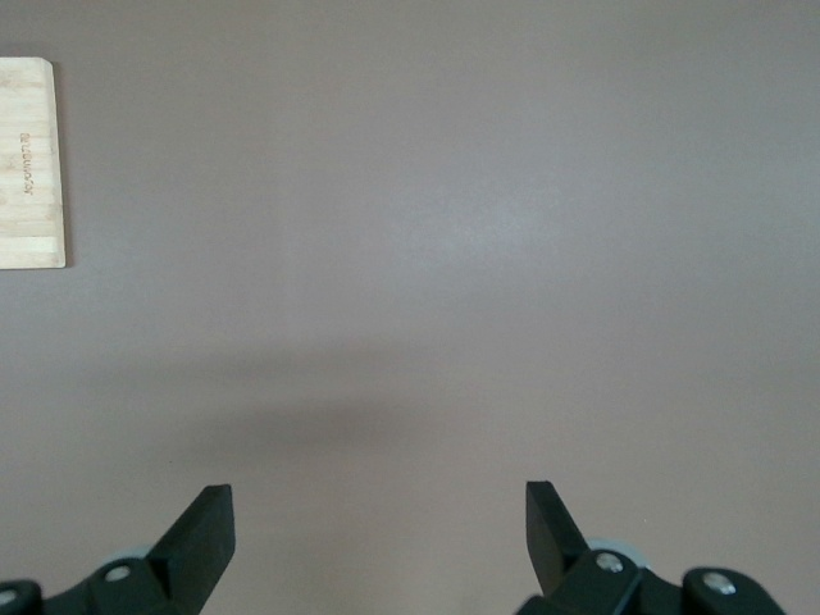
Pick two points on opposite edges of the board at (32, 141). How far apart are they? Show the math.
Physical size: about 24.1 cm
Endpoints: (32, 58), (32, 268)
Size in pixels = 268 - 58 = 210 px
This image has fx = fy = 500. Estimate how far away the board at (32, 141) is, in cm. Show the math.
Distance from the camera = focal length * physical size / size in pixels = 500 * 24.1 / 210 = 57.4 cm
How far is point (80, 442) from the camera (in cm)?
60.8
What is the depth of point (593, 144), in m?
0.594
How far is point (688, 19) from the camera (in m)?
0.586
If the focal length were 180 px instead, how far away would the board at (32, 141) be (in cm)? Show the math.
Distance from the camera = focal length * physical size / size in pixels = 180 * 24.1 / 210 = 20.7 cm
